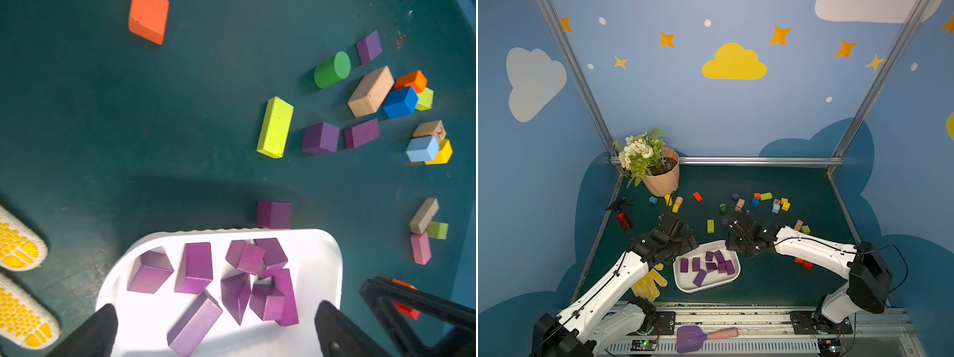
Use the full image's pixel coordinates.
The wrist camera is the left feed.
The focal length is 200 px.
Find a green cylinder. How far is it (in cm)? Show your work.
Position in the image: (332, 70)
Endpoints: (326, 61), (338, 80)
Span in the image = √((338 - 326)² + (80 - 61)²) = 22 px
Actual span ≈ 2.8 cm
Distance from the camera = focal length · actual span / span in the image = 200 · 2.8 / 22 = 25.5 cm
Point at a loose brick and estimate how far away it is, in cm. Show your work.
Position in the image: (274, 214)
Endpoints: (257, 213), (291, 217)
Span in the image = √((291 - 257)² + (217 - 213)²) = 34 px
Actual span ≈ 4.0 cm
Distance from the camera = focal length · actual span / span in the image = 200 · 4.0 / 34 = 23.5 cm
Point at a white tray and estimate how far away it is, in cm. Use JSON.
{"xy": [332, 247], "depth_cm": 21.8}
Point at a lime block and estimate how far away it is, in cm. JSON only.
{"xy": [274, 127], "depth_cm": 23.3}
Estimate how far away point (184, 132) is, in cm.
20.8
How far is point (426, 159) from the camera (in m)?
0.352
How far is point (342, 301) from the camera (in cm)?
33.2
